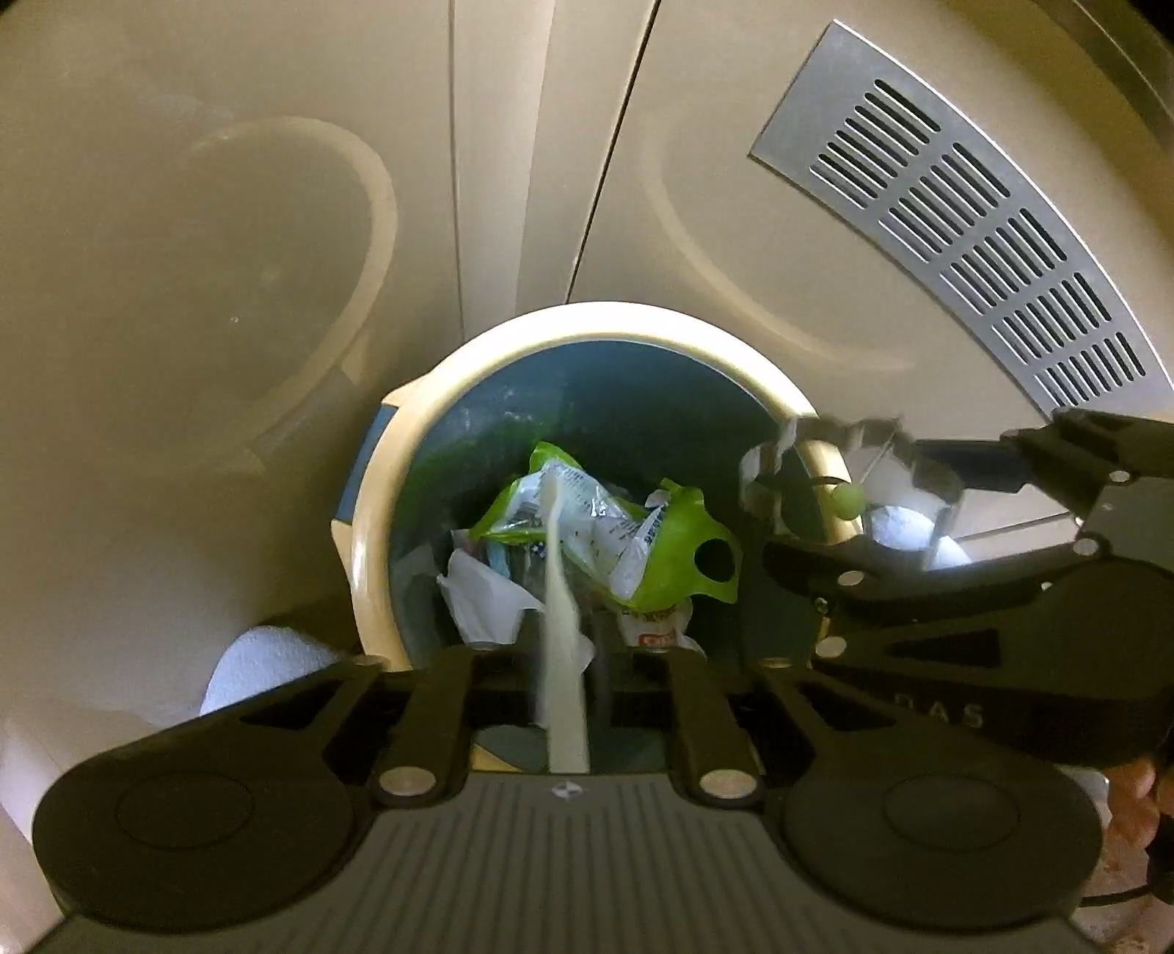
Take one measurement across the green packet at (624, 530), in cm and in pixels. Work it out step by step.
True span: about 18.8 cm
Edges: (513, 481), (737, 581)
Span in pixels = sqrt((737 - 513)^2 + (581 - 481)^2) = 245 px
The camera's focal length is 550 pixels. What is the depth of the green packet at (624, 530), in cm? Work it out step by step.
Depth = focal length * true span / span in pixels = 550 * 18.8 / 245 = 42.2 cm
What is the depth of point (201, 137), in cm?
8.5
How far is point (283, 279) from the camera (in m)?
0.156
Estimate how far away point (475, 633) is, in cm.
39.8
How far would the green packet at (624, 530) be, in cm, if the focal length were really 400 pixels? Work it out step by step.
Depth = focal length * true span / span in pixels = 400 * 18.8 / 245 = 30.7 cm
